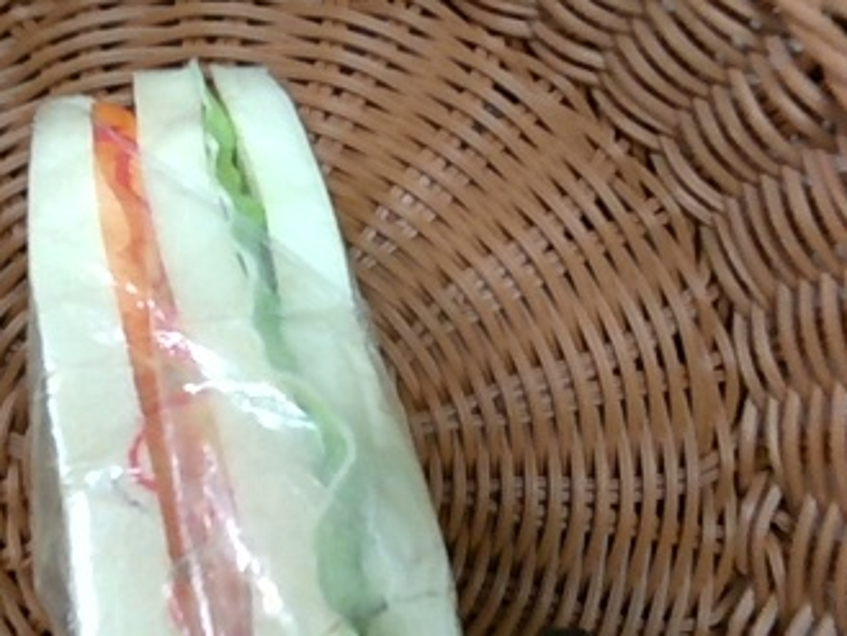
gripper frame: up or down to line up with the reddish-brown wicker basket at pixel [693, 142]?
Move the gripper up.
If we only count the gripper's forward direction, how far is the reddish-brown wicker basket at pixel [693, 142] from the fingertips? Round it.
Still 4 centimeters.
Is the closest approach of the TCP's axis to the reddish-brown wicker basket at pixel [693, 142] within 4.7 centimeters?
no
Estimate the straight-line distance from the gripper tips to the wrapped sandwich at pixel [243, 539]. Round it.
Distance is 5 centimeters.
